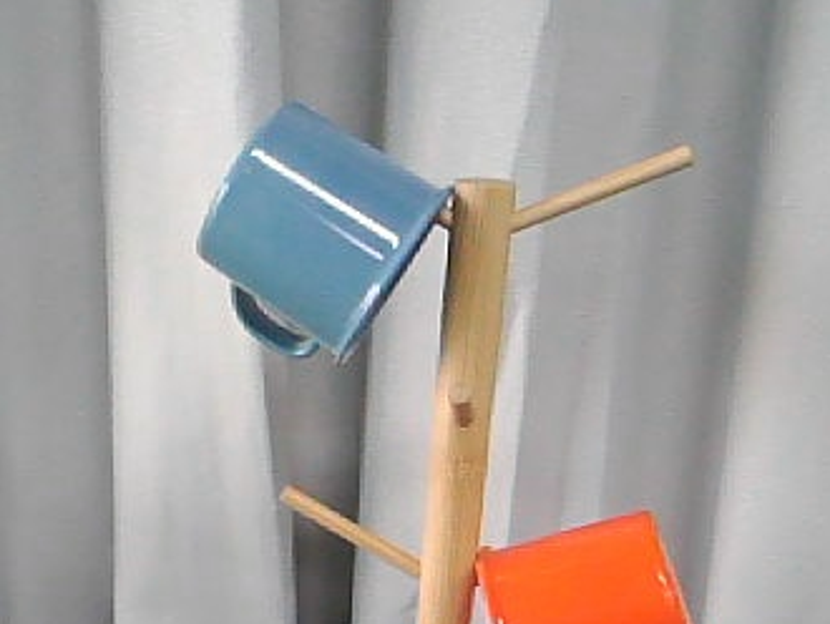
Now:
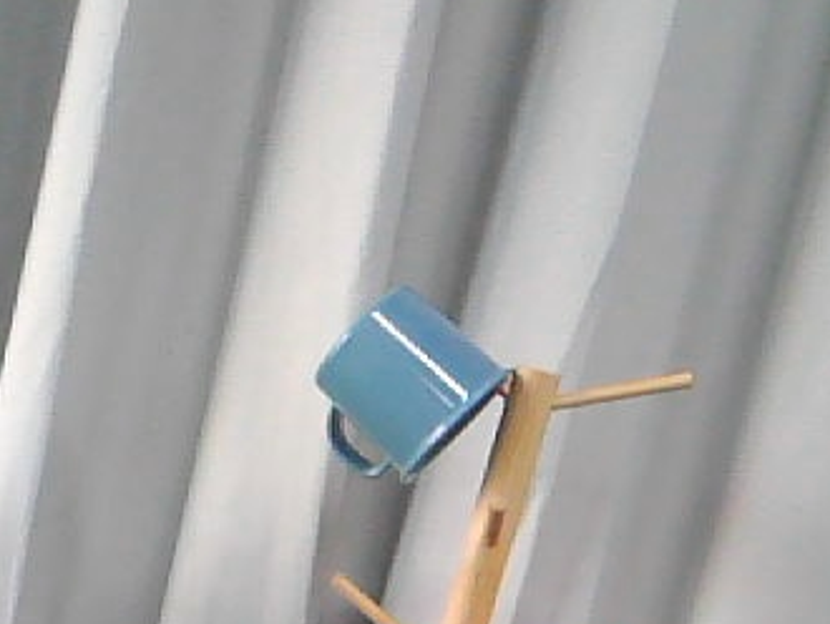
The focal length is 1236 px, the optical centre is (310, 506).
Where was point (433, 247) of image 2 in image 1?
[335, 13]
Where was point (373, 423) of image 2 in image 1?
[285, 298]
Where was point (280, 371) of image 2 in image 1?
[178, 216]
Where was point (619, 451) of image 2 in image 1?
[613, 231]
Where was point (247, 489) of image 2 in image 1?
[174, 366]
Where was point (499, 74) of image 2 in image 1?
out of view
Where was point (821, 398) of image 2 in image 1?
out of view
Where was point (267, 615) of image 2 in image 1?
[232, 505]
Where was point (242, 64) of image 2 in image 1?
out of view
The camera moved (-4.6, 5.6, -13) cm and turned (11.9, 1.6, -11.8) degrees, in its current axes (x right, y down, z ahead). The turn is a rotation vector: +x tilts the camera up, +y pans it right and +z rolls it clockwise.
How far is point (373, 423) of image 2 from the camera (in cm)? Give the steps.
In image 1: (285, 298)
Lens distortion: small
Without the rotation = (285, 298) rotated by (-11.9, -1.6, 11.8) degrees = (267, 551)
Shift in y = 551 − 423 = 128 px
Pixels from centre = 551 − 506 = 45 px
Depth = (focal length × move down − pixels from centre × move ahead) / shift = (1236 × 5.6 − 45 × (-13)) / 128 = (6921.6 − (-585)) / 128 = 7506.6 / 128 = 58.6 cm
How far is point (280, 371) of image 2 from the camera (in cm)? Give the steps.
In image 1: (178, 216)
Lens distortion: small
Without the rotation = (178, 216) rotated by (-11.9, -1.6, 11.8) degrees = (182, 452)
Shift in x = 182 − 280 = -98 px
Pixels from centre = 182 − 310 = -128 px
Depth = (focal length × move right − pixels from centre × move ahead) / shift = (1236 × (-4.6) − (-128) × (-13)) / (-98) = (-5685.6 − 1664) / (-98) = -7349.6 / (-98) = 75.0 cm
